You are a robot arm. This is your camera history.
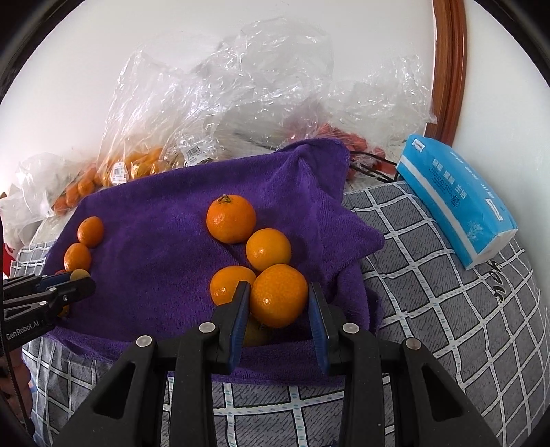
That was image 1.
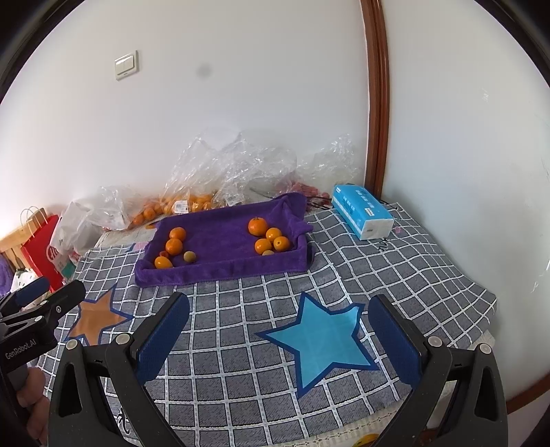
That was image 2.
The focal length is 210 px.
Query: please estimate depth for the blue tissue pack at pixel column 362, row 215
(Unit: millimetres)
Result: 419
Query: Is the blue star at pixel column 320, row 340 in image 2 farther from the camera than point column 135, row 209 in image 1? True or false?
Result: True
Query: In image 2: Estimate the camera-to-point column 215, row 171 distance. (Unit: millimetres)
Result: 579
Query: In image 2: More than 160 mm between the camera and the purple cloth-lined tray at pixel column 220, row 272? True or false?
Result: True
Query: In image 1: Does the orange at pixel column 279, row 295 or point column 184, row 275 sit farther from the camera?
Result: point column 184, row 275
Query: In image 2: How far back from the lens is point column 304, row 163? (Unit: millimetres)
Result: 632
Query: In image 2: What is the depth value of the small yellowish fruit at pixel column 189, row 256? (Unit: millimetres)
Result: 408
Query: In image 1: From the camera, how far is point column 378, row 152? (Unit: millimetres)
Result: 268
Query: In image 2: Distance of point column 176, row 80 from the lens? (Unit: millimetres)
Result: 454
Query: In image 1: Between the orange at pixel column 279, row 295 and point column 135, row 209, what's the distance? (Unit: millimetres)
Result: 234
